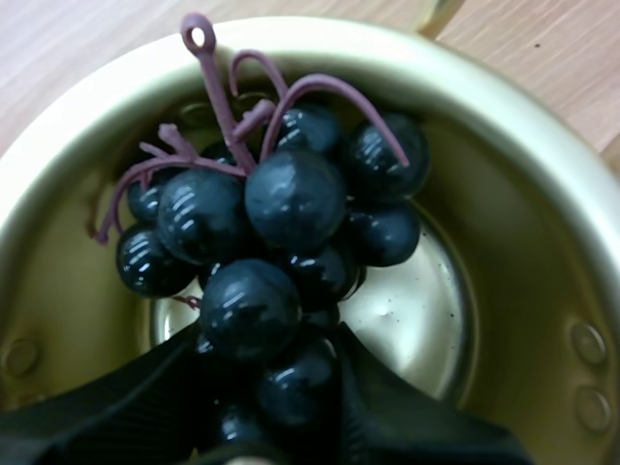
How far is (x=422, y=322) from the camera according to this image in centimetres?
14.4

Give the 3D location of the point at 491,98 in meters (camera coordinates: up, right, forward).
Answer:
(0.027, 0.035, 0.073)

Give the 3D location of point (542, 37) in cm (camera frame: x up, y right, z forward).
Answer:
(7.5, 8.6, 14.1)

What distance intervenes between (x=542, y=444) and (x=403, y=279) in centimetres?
6.5

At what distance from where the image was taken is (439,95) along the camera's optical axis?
76 mm

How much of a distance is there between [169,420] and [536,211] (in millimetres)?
96

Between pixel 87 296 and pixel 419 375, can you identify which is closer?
pixel 87 296

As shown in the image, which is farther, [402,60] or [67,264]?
[67,264]

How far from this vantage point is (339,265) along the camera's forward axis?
0.302ft

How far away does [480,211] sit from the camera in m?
0.10

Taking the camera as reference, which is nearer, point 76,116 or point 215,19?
point 76,116

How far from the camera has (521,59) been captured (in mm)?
142

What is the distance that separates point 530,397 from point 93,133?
0.435 feet

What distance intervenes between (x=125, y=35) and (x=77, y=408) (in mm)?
147

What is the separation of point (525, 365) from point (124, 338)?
0.13m

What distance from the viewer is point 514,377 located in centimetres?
11.4

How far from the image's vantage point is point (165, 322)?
0.493 feet

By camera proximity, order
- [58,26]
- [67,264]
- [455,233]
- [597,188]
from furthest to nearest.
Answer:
1. [58,26]
2. [455,233]
3. [67,264]
4. [597,188]

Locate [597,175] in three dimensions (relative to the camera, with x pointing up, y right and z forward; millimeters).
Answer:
(11, 54, 71)

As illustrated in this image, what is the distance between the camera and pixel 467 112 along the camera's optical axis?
76mm

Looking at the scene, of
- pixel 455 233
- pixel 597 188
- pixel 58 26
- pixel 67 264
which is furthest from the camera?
pixel 58 26

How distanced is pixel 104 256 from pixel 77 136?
4.3cm

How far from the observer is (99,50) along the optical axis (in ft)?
0.50
